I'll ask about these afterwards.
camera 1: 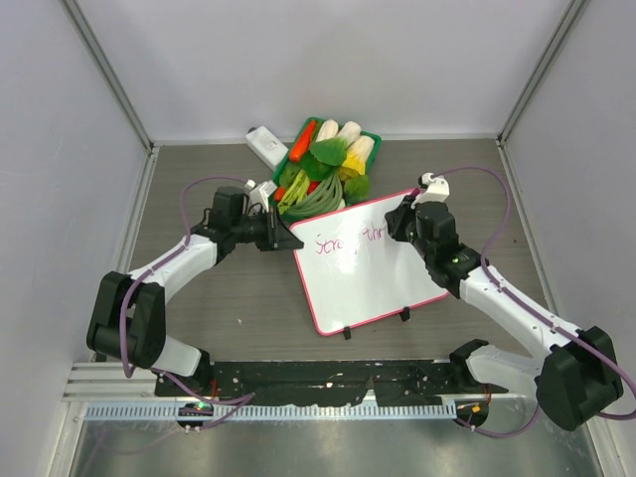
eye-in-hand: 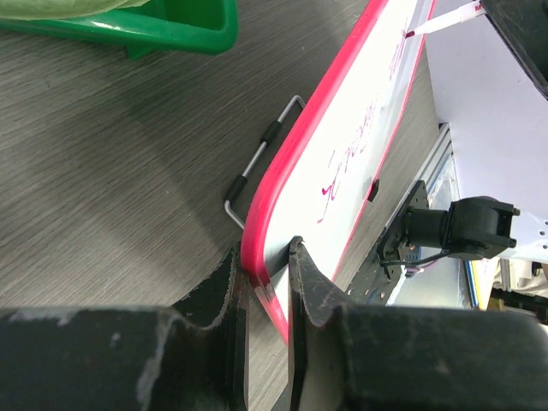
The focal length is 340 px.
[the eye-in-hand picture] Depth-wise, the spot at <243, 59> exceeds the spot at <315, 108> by 0.171 m.
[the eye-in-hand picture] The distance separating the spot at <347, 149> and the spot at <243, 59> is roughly 0.160 m.
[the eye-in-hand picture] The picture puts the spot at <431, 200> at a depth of 0.664 m.
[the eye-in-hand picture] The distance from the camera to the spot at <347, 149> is 0.184 m.
